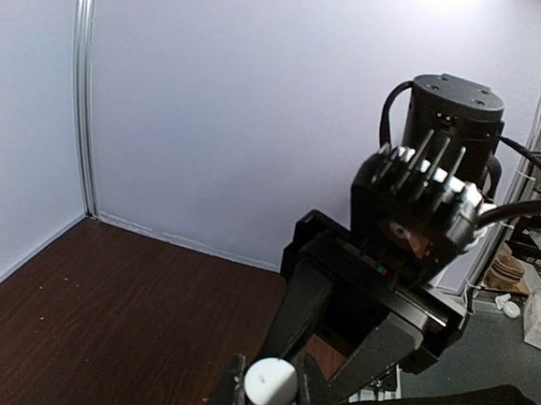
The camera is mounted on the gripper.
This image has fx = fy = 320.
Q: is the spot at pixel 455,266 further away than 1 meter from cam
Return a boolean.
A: false
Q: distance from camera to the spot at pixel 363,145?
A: 0.580 meters
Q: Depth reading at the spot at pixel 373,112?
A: 0.552 meters
